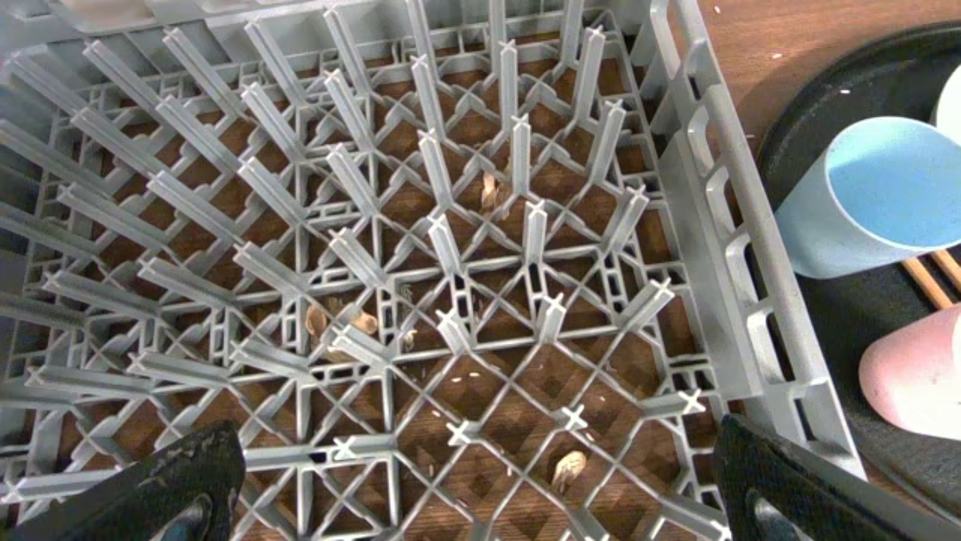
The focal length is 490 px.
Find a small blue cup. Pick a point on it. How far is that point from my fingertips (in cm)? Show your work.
Where the fingertips would meet: pixel (477, 444), depth ~ 9.5 cm
Small blue cup: pixel (868, 212), depth ~ 30.0 cm
Ahead = object depth - fingertip depth = 30.0 - 9.5 = 20.5 cm
Right of the fingertips ~ 24.1 cm
Down from the fingertips ~ -7.0 cm
Distance = sqrt(ahead**2 + right**2 + down**2) = sqrt(20.5**2 + 24.1**2 + (-7.0)**2) = 32.4 cm
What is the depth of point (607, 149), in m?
0.303
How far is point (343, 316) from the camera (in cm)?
32.4
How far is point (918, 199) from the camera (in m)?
0.271
